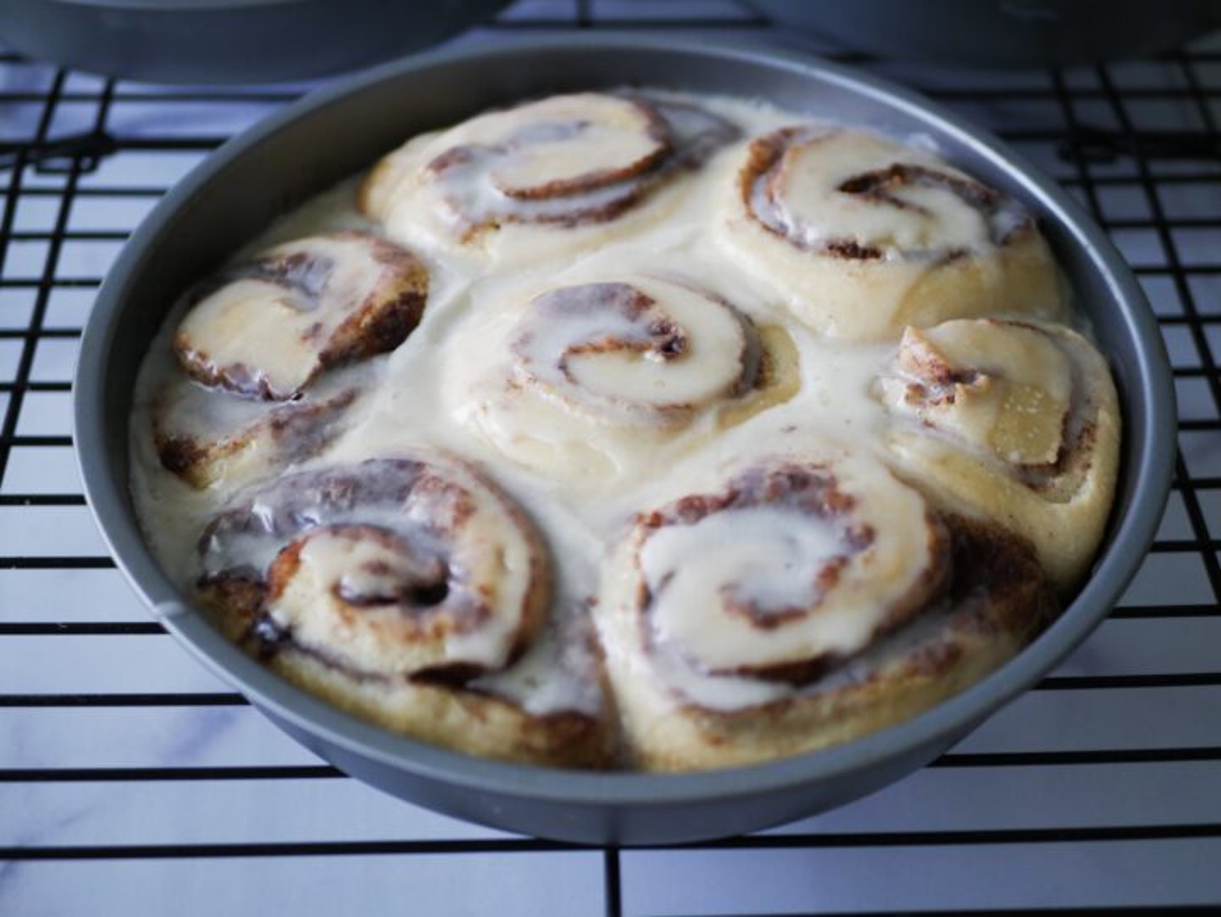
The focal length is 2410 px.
the baked cinnamon roll swirl seen at column 802, row 612 depth estimate: 0.468 m.
pixel column 869, row 404 depth estimate: 0.514 m.
pixel column 540, row 368 depth estimate: 0.510 m.
pixel column 250, row 570 depth estimate: 0.492 m.
